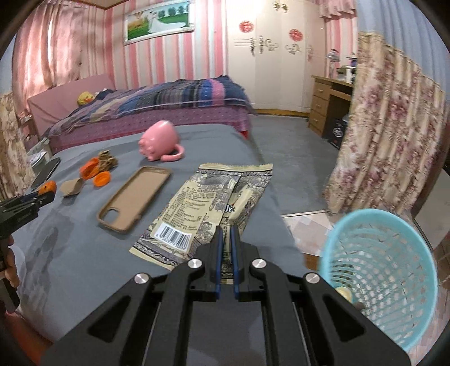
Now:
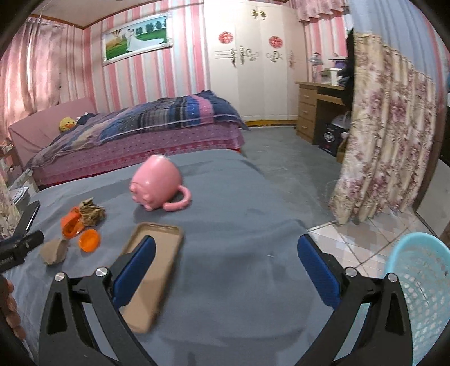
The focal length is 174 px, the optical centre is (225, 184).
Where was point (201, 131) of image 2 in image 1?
[211, 112]
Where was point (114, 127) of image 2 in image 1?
[132, 102]
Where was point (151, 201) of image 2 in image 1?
[153, 152]
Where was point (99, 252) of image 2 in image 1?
[108, 186]
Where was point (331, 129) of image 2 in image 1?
[341, 125]
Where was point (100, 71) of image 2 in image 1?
[121, 50]
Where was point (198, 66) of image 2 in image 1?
[218, 51]
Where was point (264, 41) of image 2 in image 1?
[284, 33]
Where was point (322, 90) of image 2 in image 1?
[336, 86]
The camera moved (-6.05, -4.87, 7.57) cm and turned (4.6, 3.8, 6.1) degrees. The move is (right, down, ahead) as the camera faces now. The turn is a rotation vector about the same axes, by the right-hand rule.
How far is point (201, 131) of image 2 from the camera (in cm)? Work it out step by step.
Same point in image 1: (211, 112)
Lens distortion: too large to triangulate
Depth by eye ≈ 108.5 cm
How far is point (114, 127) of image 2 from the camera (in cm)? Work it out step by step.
Same point in image 1: (132, 102)
Lens distortion: too large to triangulate
Depth by eye ≈ 102.3 cm
